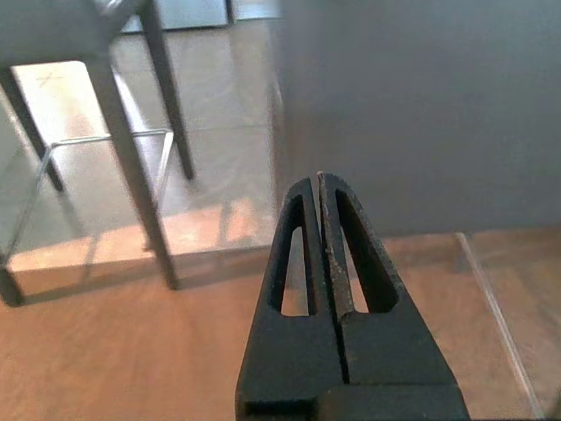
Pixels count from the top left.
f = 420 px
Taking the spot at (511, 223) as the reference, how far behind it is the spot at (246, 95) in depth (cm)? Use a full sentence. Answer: Taking the spot at (511, 223) as the reference, the spot at (246, 95) is farther away by 138.5 centimeters.
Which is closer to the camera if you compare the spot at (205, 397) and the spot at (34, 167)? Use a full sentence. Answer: Of the spot at (205, 397) and the spot at (34, 167), the shallower in depth is the spot at (205, 397).
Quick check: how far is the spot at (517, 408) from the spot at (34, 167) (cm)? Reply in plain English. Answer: Straight-line distance, the spot at (517, 408) to the spot at (34, 167): 149.1 centimeters.
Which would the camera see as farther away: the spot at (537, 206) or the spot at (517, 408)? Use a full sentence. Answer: Of the spot at (537, 206) and the spot at (517, 408), the one with the larger depth is the spot at (517, 408).
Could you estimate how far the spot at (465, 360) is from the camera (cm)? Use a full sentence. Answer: The spot at (465, 360) lies at roughly 81.7 centimeters from the camera.
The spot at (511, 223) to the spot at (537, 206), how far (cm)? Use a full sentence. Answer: distance from the spot at (511, 223) to the spot at (537, 206) is roughly 2.2 centimeters
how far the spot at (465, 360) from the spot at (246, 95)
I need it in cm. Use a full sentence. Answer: distance from the spot at (465, 360) to the spot at (246, 95) is roughly 127.1 centimeters
